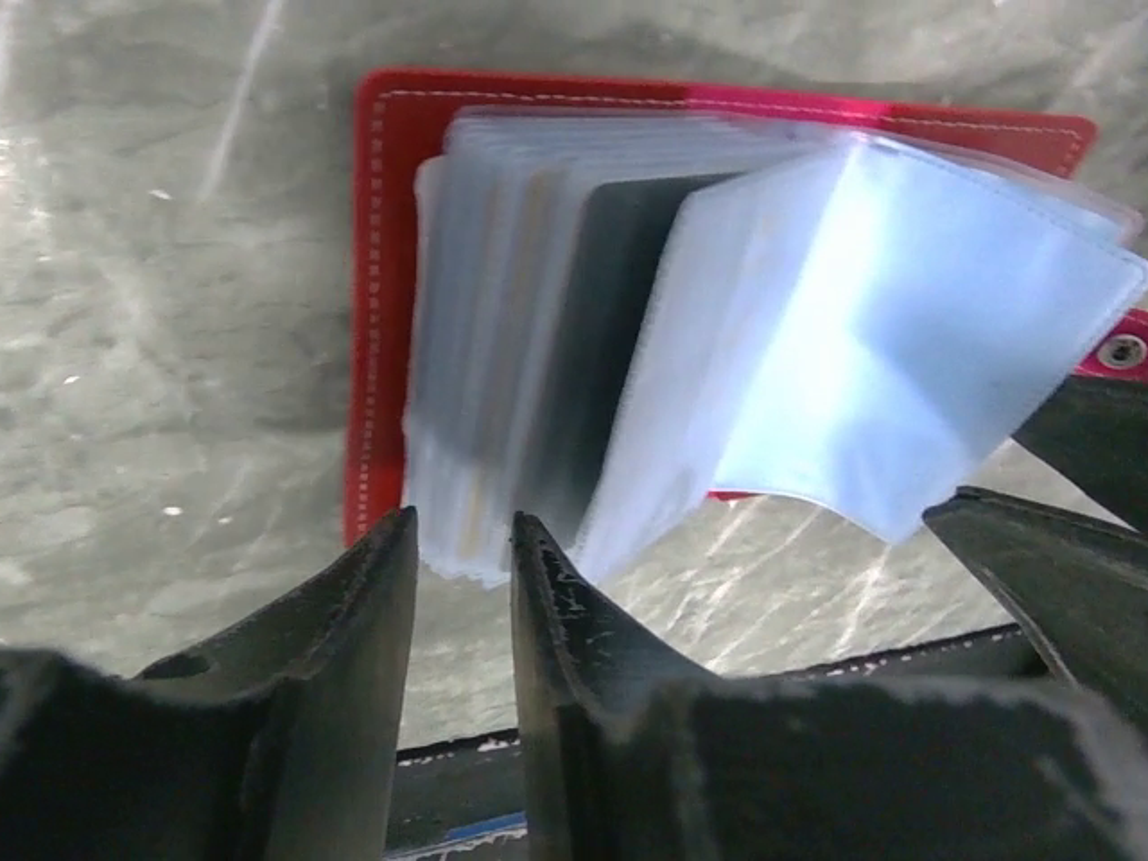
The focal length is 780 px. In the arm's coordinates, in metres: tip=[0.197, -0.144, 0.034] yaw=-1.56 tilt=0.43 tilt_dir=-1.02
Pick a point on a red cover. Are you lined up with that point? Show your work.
Red cover: pixel (409, 99)
Going straight down, the gripper lands at: (455, 510)
Offset right in the image ≈ 0.000 m
Offset up in the image ≈ 0.073 m
Image right, in the arm's axes = (cos(yaw), sin(yaw)) = (cos(-1.56), sin(-1.56)) = (0.011, -1.000)
Image up, in the arm's axes = (-sin(yaw), cos(yaw)) = (1.000, 0.011)
Move = offset right × image right + offset up × image up = 0.000 × (0.011, -1.000) + 0.073 × (1.000, 0.011) = (0.073, 0.001) m
New position = tip + move = (0.197, -0.144) + (0.073, 0.001) = (0.270, -0.143) m
Distance to move = √(0.073² + 0.001²) = 0.073 m
Lined up (within 0.02 m)? 0.073 ≥ 0.02, so no
